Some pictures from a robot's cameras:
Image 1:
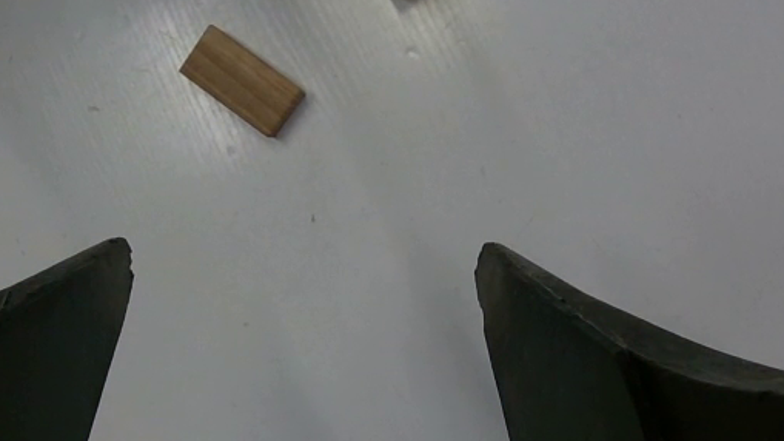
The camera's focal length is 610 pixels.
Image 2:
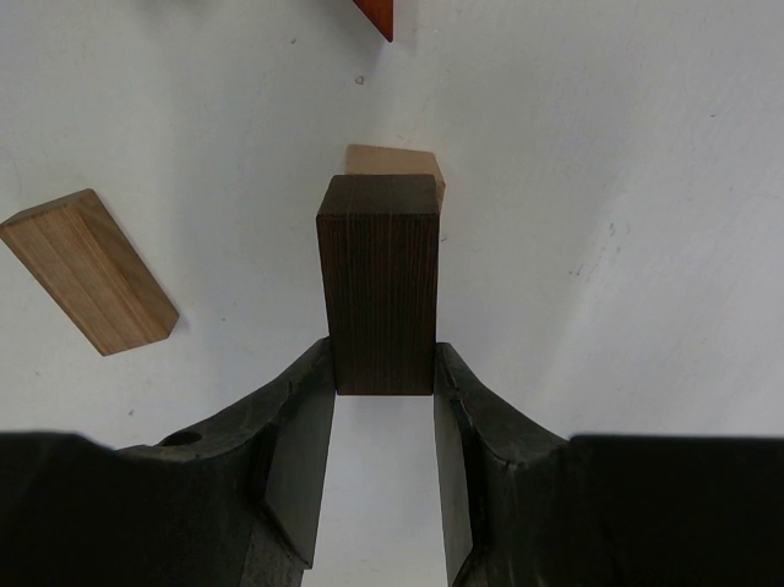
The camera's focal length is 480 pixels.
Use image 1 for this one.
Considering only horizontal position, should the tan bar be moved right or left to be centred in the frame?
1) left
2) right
2
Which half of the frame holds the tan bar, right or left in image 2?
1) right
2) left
2
